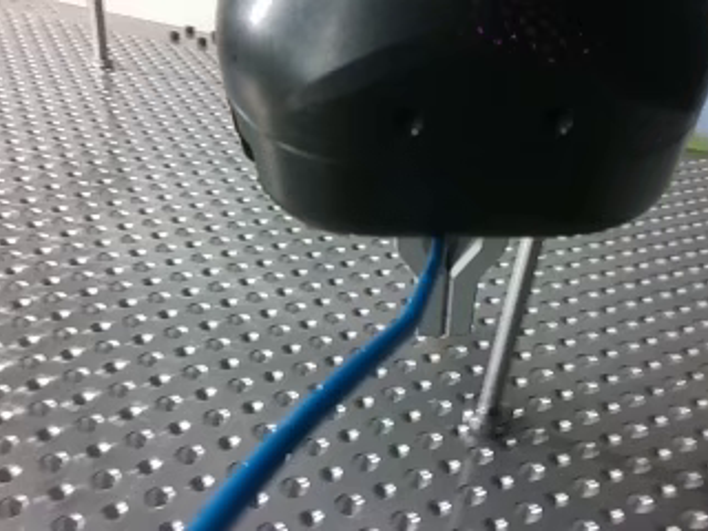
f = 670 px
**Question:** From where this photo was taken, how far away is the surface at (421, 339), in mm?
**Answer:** 314mm

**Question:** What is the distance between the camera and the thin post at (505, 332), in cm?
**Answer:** 24.4cm

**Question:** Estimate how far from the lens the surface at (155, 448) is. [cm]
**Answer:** 24.5cm

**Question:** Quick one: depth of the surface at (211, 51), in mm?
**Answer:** 671mm

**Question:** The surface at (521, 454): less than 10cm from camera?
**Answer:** no

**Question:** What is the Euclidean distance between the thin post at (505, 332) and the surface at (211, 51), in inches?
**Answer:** 20.6in

